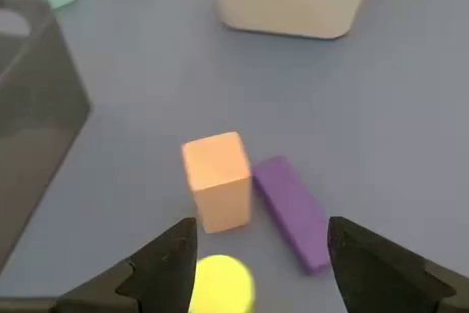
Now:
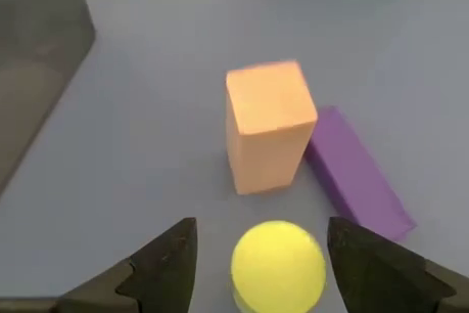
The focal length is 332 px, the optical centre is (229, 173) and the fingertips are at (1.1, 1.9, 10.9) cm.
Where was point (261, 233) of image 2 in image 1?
[210, 263]
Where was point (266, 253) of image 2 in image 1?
[214, 277]
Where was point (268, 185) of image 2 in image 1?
[229, 225]
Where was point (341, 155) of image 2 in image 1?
[286, 197]
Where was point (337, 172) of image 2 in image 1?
[283, 211]
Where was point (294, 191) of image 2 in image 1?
[251, 229]
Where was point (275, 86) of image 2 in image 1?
[220, 151]
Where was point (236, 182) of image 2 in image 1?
[204, 224]
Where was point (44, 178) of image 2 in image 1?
[49, 230]
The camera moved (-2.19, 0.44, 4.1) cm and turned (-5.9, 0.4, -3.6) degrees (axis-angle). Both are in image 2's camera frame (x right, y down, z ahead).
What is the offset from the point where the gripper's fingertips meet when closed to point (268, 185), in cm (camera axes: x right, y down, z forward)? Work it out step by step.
Same point in image 1: (229, 225)
Lens distortion: small
Without the rotation = (229, 225) rotated by (5.9, -0.4, 3.6) degrees = (225, 190)
Disparity in x = 225 - 268 = -43 px
Pixels from centre = 225 - 229 = -4 px
Depth = (focal length * move right - pixels from centre * move ahead) / disparity = (332 * (-2.19) - (-4) * 4.1) / (-43) = (-727.08 - (-16.4)) / (-43) = -710.68 / (-43) = 16.5 cm
Right of the camera = (x - centre x) * depth / focal length = (268 - 229) * 16.5 / 332 = 1.9 cm
Down from the camera = (y - centre y) * depth / focal length = (185 - 173) * 16.5 / 332 = 0.6 cm
Offset = (right, down, depth) - fingertips = (1.9, 0.6, 16.5) - (1.1, 1.9, 10.9) = (0.8, -1.3, 5.6) cm
Is that point where the fingertips would close? no
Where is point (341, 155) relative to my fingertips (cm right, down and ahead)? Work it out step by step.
Same point in image 1: (286, 197)
Lens distortion: small
Without the rotation = (286, 197) rotated by (5.9, -0.4, 3.6) degrees = (283, 166)
Disparity in x = 283 - 341 = -58 px
Pixels from centre = 283 - 229 = 54 px
Depth = (focal length * move right - pixels from centre * move ahead) / disparity = (332 * (-2.19) - 54 * 4.1) / (-58) = (-727.08 - 221.4) / (-58) = -948.48 / (-58) = 16.4 cm
Right of the camera = (x - centre x) * depth / focal length = (341 - 229) * 16.4 / 332 = 5.5 cm
Down from the camera = (y - centre y) * depth / focal length = (155 - 173) * 16.4 / 332 = -0.9 cm
Offset = (right, down, depth) - fingertips = (5.5, -0.9, 16.4) - (1.1, 1.9, 10.9) = (4.4, -2.8, 5.5) cm
Is that point where the fingertips would close? no
